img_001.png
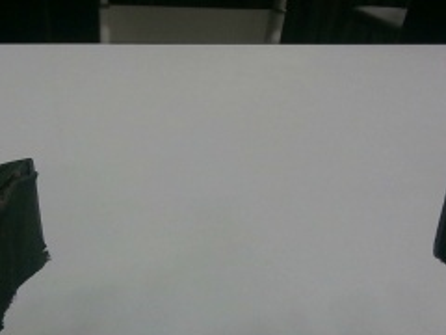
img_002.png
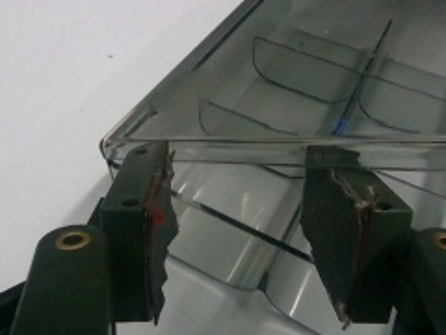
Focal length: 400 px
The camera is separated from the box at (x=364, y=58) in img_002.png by 249mm.
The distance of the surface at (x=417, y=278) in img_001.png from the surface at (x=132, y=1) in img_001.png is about 1922mm.
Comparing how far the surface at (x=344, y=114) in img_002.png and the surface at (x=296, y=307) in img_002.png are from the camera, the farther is the surface at (x=344, y=114) in img_002.png.
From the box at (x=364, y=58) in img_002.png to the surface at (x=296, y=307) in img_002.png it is 166mm.
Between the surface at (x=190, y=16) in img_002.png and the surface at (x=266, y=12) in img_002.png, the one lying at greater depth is the surface at (x=190, y=16) in img_002.png.
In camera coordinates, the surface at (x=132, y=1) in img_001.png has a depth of 1847mm.
